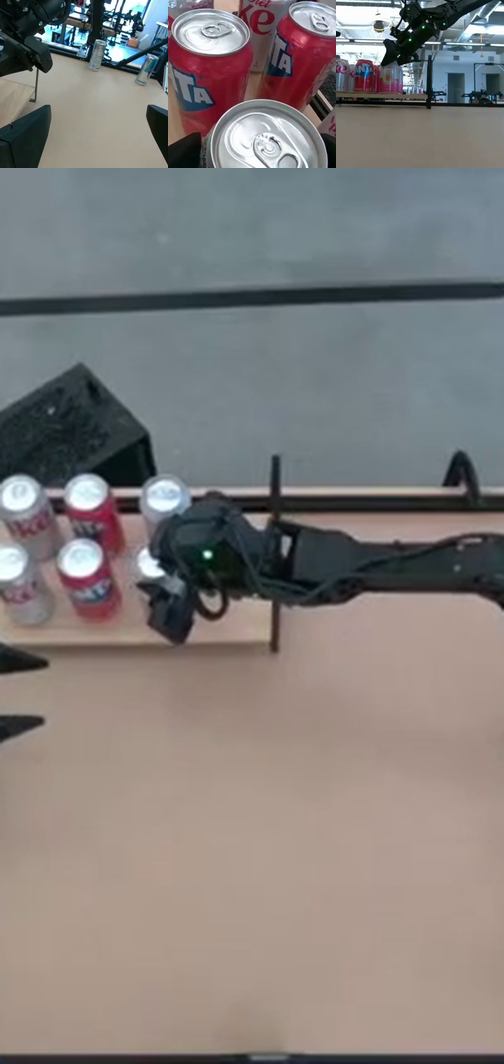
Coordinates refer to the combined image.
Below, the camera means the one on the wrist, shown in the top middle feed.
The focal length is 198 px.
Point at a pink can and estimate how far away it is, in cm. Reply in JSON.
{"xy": [262, 161], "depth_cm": 8.5}
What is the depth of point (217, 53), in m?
0.126
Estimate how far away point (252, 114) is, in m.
0.101
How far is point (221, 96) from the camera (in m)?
0.148
